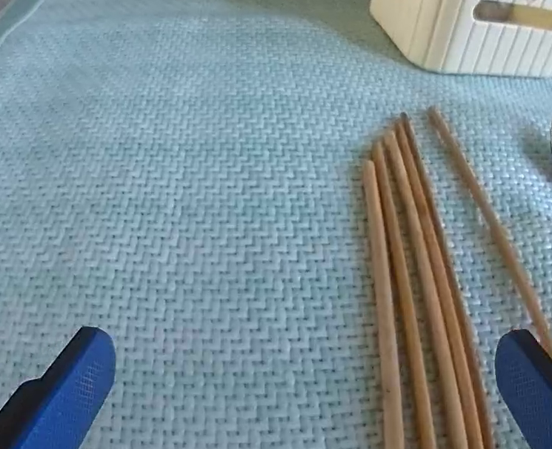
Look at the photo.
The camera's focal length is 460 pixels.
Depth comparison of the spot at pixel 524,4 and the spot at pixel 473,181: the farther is the spot at pixel 524,4.
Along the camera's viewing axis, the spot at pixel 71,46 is 32.0 centimeters out.
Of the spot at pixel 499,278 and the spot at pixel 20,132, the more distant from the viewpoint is the spot at pixel 20,132.
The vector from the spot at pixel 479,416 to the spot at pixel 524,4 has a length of 29.0 centimeters.
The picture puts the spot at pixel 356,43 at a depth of 34.4 centimeters.
